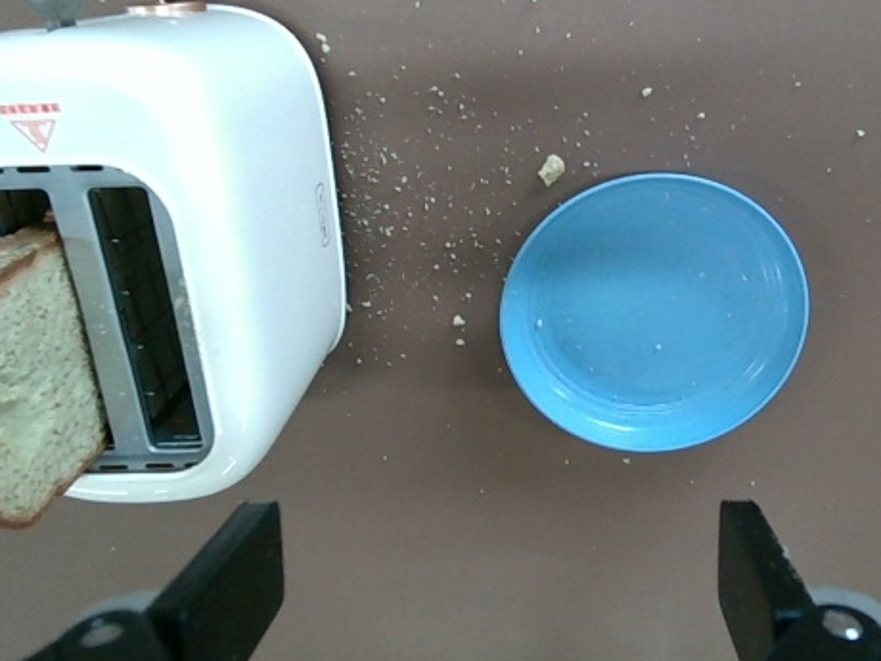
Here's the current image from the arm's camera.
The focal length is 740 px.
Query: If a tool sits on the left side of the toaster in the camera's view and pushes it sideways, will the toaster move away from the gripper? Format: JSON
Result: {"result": "no"}
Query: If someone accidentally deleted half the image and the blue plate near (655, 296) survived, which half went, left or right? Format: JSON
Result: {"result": "left"}
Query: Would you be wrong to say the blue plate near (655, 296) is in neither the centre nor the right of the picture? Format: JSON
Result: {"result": "yes"}
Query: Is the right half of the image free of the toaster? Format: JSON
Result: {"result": "yes"}
